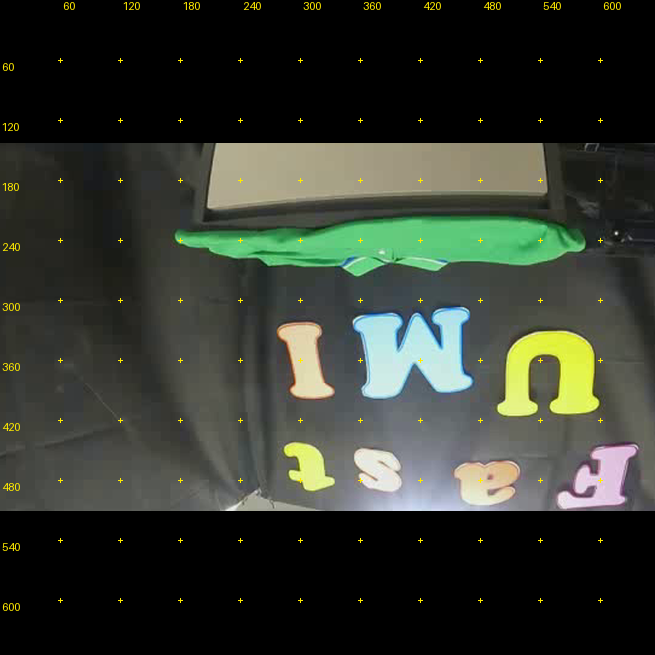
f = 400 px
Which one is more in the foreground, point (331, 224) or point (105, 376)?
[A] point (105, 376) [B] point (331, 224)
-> B
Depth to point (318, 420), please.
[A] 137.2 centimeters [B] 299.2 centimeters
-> A
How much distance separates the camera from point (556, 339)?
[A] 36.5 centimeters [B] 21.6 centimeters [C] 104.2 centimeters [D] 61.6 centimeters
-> C
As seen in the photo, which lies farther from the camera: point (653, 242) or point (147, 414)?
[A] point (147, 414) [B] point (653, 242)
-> A
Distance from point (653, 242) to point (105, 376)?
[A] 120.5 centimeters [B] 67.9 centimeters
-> A
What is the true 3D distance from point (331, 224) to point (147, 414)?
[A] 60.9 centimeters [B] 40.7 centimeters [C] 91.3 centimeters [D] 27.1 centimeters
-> C
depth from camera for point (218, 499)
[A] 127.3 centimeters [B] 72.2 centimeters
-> A
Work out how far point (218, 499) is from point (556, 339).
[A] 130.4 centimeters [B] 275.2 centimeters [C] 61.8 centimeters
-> A
